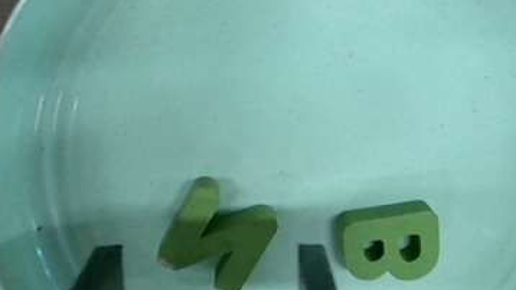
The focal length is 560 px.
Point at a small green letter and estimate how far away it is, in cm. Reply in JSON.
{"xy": [391, 238], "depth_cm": 17.7}
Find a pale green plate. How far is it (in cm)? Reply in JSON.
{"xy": [330, 16], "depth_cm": 16.4}
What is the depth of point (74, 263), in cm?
17.1
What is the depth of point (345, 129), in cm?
17.3
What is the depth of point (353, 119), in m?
0.173
